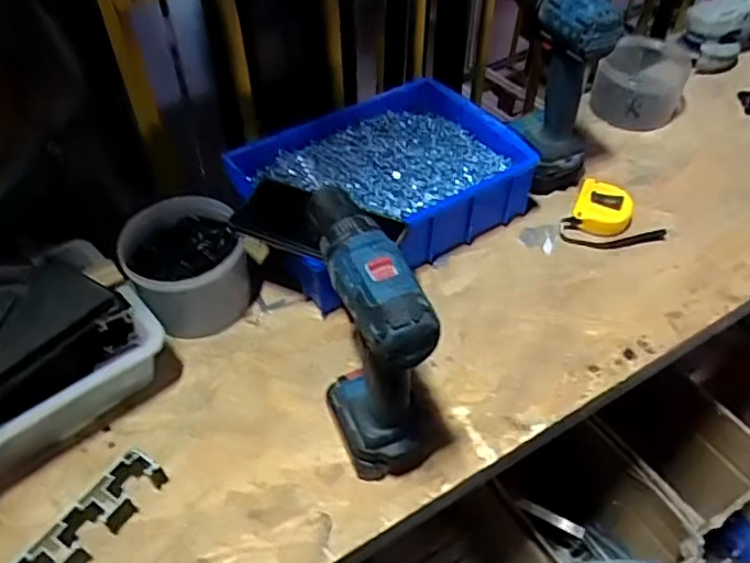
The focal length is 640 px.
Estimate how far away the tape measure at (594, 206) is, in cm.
73.6
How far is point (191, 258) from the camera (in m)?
0.606
